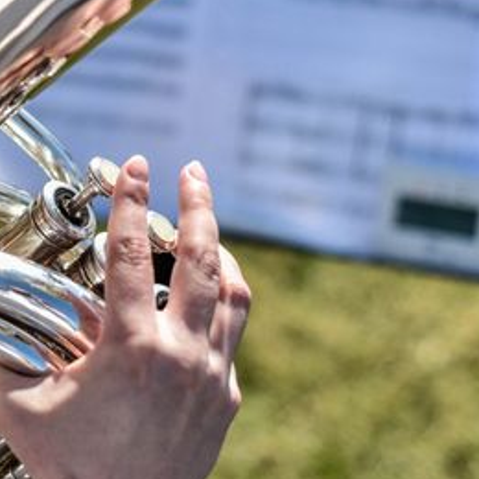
Estimate depth: point column 266, row 419. Report lengths in m. -> Approximately 1.43 meters
What depth would a depth sensor at the camera report for point column 280, row 6, in m? -> Approximately 1.33 meters
how far away is the green lcd display from the camera in this shot
Report lengths in m. -> Approximately 1.34 meters
What distance is there between point column 417, row 104 and the green lcd display at pixel column 437, row 218, in m? -> Approximately 0.07 meters
How far away from the viewer does point column 413, row 284 sit, in m? -> Approximately 1.50 meters
